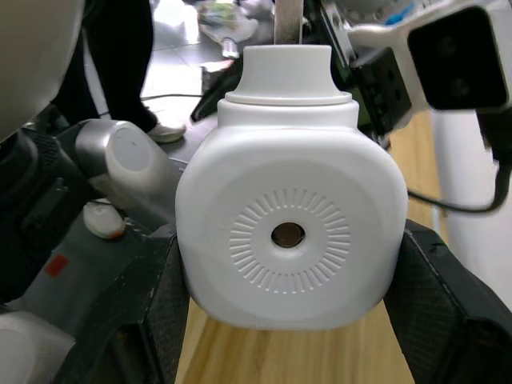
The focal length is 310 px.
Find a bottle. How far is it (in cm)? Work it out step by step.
Position in the image: (292, 202)
Edges: (292, 46), (292, 329)
Apparent span = 329 - 46 = 283 px
Actual span ≈ 7.2 cm
Distance = focal length · actual span / apparent span = 310 · 7.2 / 283 = 7.9 cm
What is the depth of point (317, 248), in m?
0.080
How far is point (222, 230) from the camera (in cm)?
7.6
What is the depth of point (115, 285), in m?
0.065
